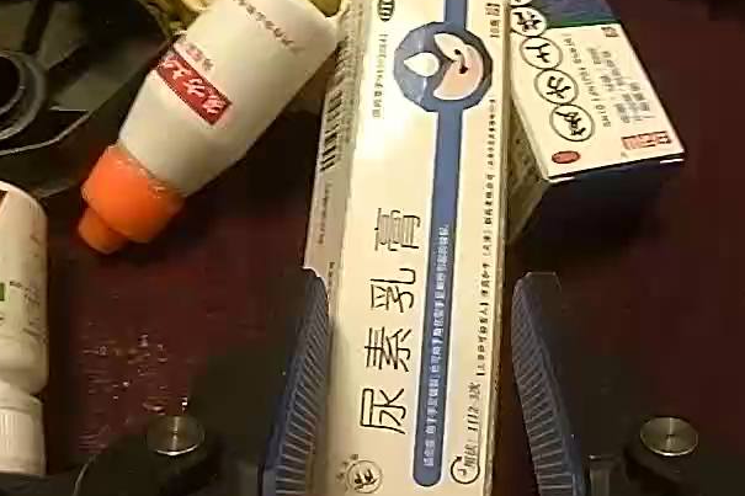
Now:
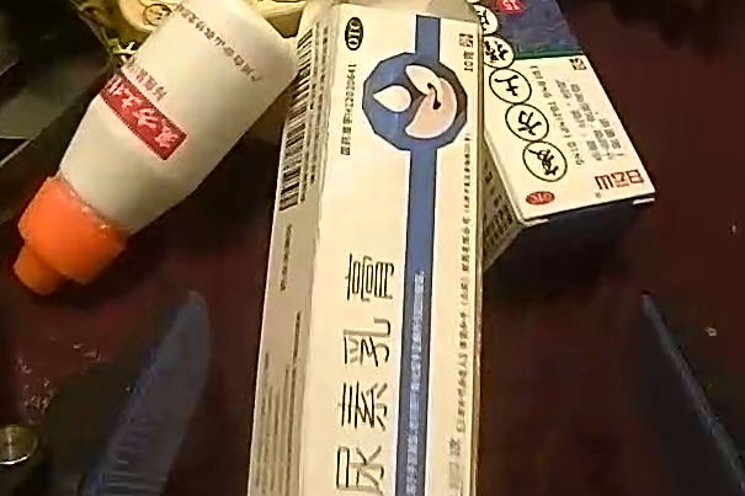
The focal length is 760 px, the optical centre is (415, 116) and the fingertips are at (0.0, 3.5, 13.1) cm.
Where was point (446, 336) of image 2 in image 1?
[468, 285]
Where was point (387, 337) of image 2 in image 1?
[412, 285]
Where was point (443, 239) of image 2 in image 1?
[468, 194]
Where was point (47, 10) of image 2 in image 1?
out of view
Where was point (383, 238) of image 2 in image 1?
[410, 193]
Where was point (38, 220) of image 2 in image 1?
[100, 185]
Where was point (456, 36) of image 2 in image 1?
[483, 5]
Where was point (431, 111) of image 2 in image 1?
[458, 75]
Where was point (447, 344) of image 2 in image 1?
[470, 292]
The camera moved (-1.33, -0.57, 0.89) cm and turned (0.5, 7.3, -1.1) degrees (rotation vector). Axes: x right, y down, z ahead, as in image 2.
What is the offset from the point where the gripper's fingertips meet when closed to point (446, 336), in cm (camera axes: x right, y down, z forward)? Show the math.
In image 1: (468, 285)
Lens distortion: small
With the camera's turn undone = (468, 285) rotated by (-0.5, -7.3, 1.1) degrees = (368, 292)
Shift in x = 368 - 446 = -78 px
Pixels from centre = 368 - 415 = -47 px
Depth = (focal length · move right - pixels from centre · move ahead) / shift = (760 · (-1.33) - (-47) · 0.89) / (-78) = (-1010.8 - (-41.83)) / (-78) = -968.97 / (-78) = 12.4 cm
Right of the camera = (x - centre x) · depth / focal length = (446 - 415) · 12.4 / 760 = 0.5 cm
Down from the camera = (y - centre y) · depth / focal length = (336 - 116) · 12.4 / 760 = 3.6 cm
Offset = (right, down, depth) - fingertips = (0.5, 3.6, 12.4) - (0.0, 3.5, 13.1) = (0.5, 0.1, -0.7) cm
Between the fingers? yes
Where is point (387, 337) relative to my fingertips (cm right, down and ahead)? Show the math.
In image 1: (412, 285)
Lens distortion: small
With the camera's turn undone = (412, 285) rotated by (-0.5, -7.3, 1.1) degrees = (311, 293)
Shift in x = 311 - 387 = -76 px
Pixels from centre = 311 - 415 = -104 px
Depth = (focal length · move right - pixels from centre · move ahead) / shift = (760 · (-1.33) - (-104) · 0.89) / (-76) = (-1010.8 - (-92.56)) / (-76) = -918.24 / (-76) = 12.1 cm
Right of the camera = (x - centre x) · depth / focal length = (387 - 415) · 12.1 / 760 = -0.4 cm
Down from the camera = (y - centre y) · depth / focal length = (337 - 116) · 12.1 / 760 = 3.5 cm
Offset = (right, down, depth) - fingertips = (-0.4, 3.5, 12.1) - (0.0, 3.5, 13.1) = (-0.4, 0.0, -1.0) cm
Between the fingers? yes
